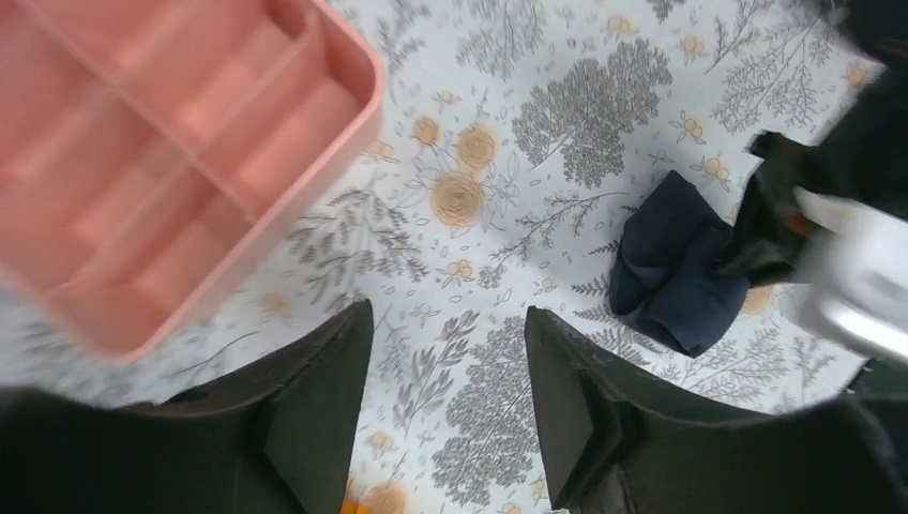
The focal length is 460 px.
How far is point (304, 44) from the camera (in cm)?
27.9
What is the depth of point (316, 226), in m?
0.341
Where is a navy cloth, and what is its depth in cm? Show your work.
Pixel: (679, 304)
Opposite edges: (624, 223), (732, 321)
Apparent size = √((732 − 624)² + (321 − 223)²) = 146 px
Real size ≈ 10.0 cm
Distance = focal length × real size / apparent size = 460 × 10.0 / 146 = 31.5 cm
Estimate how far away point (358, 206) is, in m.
0.342
